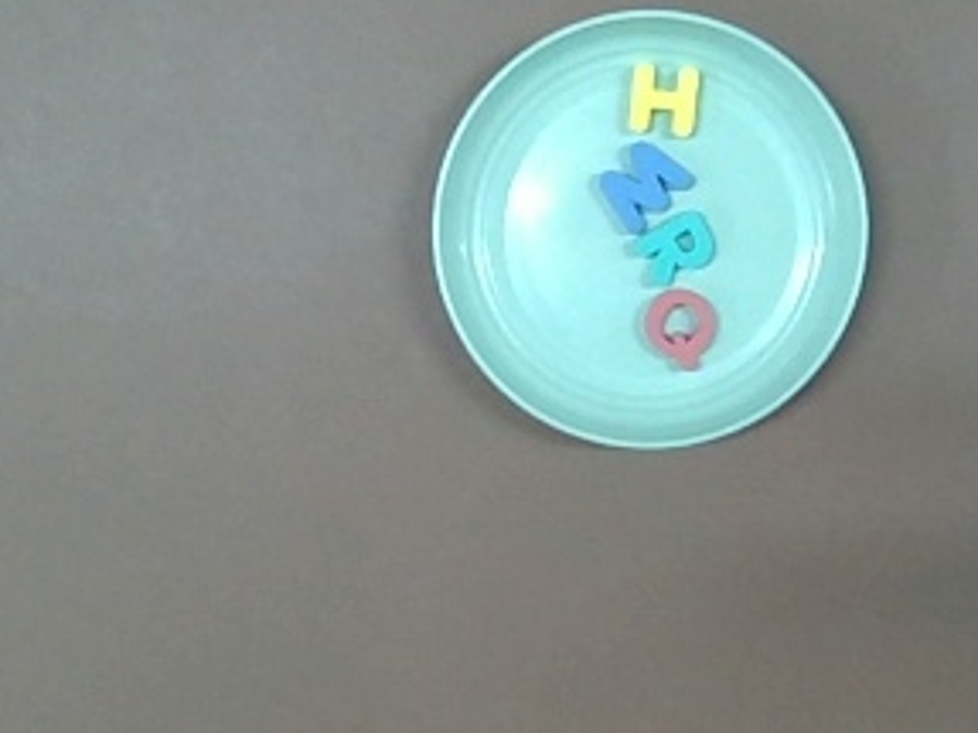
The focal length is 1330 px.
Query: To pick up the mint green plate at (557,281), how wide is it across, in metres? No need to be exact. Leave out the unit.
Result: 0.20
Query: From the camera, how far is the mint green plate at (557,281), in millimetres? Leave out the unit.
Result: 627
